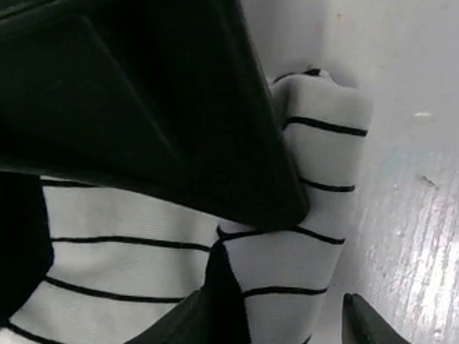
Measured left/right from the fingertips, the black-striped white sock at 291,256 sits 0.003 metres right.
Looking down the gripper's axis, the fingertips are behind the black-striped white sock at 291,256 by 0.012 metres.
